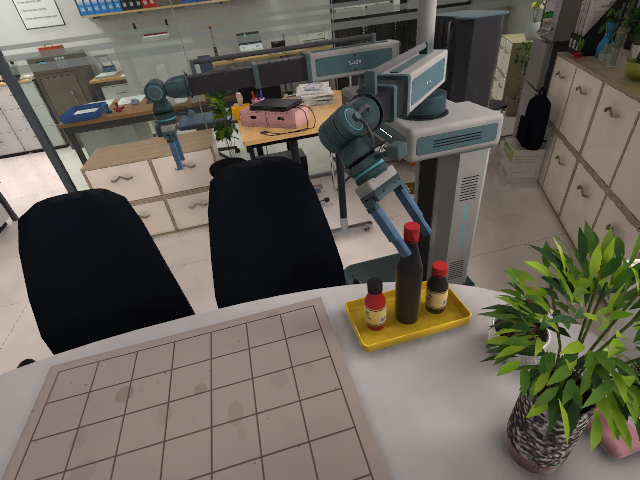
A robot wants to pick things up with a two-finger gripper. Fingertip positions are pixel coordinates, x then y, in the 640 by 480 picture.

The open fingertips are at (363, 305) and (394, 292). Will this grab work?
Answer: No

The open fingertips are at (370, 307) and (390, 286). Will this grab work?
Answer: No

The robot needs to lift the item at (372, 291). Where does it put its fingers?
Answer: [[361, 285], [388, 303]]

